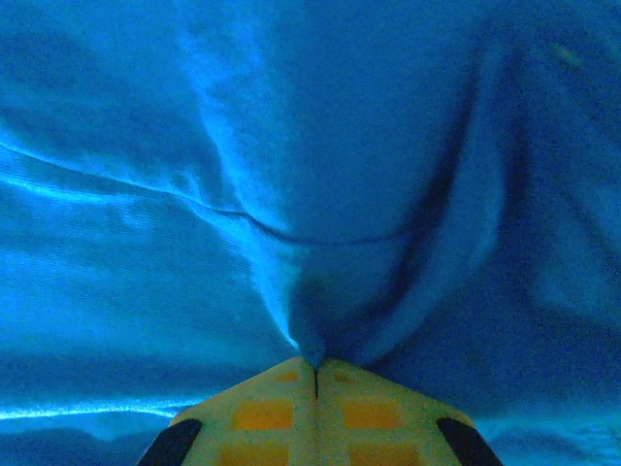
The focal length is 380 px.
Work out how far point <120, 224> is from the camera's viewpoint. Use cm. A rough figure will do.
Estimated at 9 centimeters.
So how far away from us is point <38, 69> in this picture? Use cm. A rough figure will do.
8 centimeters.
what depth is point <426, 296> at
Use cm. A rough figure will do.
9 centimeters from the camera.
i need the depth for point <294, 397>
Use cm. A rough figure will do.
Somewhere near 7 centimeters.
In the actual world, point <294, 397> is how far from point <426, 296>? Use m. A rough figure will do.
Best guess: 0.04 meters.
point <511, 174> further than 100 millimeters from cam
No.
